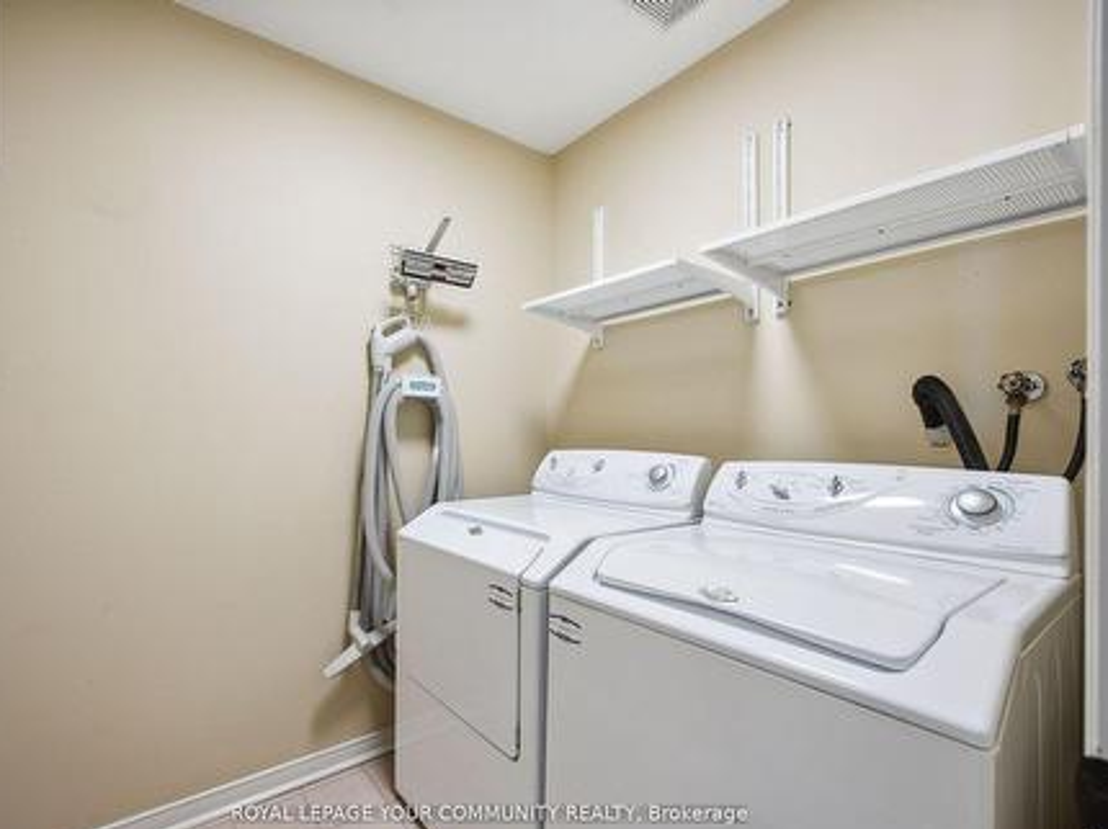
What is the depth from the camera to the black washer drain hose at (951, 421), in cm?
114.8
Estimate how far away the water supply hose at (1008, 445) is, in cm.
108.0
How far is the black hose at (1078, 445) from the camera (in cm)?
100.0
